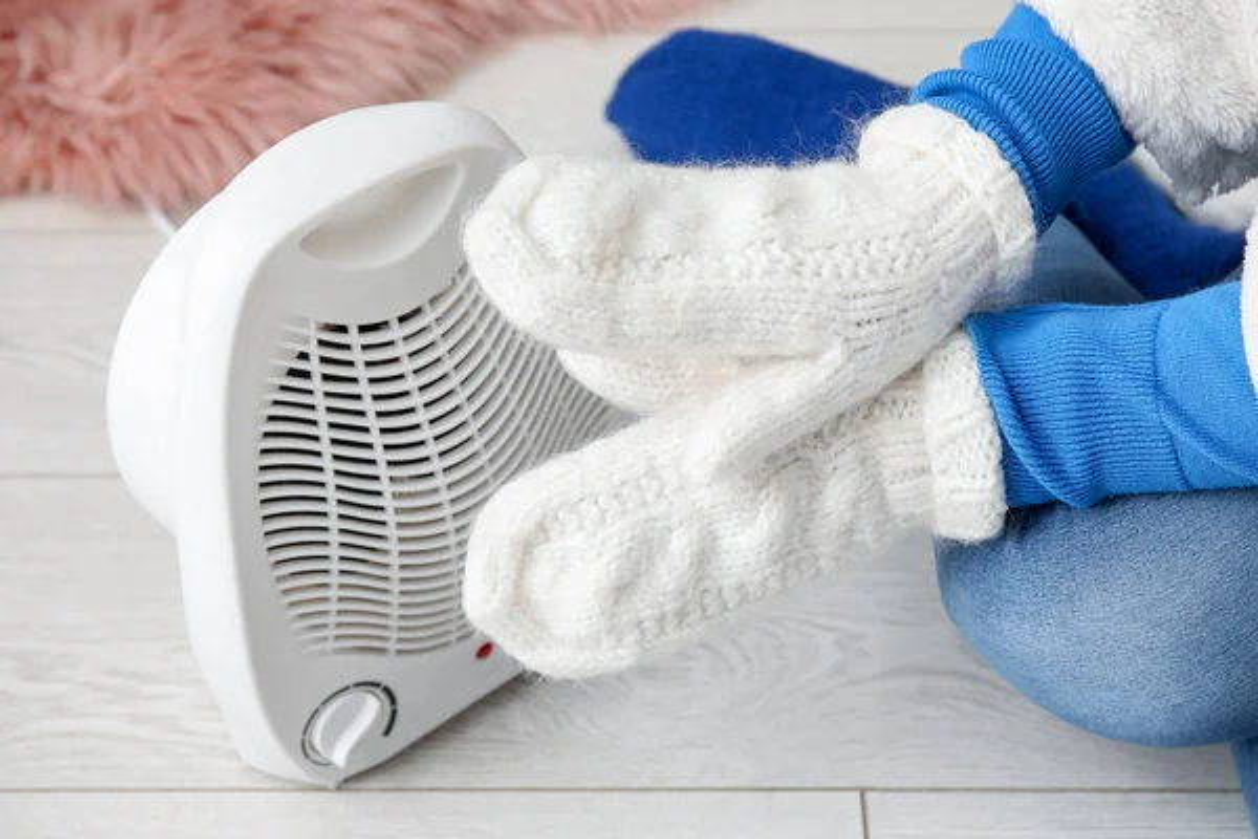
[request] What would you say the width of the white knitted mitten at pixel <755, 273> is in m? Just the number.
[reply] 0.102
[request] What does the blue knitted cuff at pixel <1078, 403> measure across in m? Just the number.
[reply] 0.081
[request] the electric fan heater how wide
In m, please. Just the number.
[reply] 0.197
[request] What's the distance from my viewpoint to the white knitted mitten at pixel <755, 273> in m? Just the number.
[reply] 0.850
